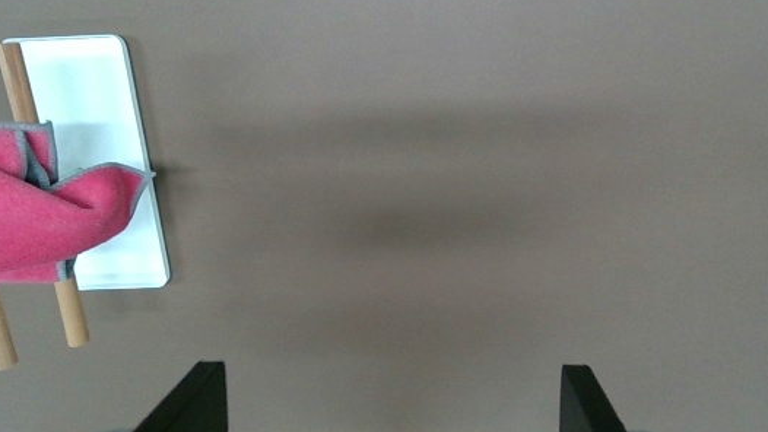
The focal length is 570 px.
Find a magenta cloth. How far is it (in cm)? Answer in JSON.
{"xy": [27, 221], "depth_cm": 38.1}
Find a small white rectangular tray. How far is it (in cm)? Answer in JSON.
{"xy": [79, 73], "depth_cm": 49.5}
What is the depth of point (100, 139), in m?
0.512
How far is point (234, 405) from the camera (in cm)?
59.4
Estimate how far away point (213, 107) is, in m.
0.508
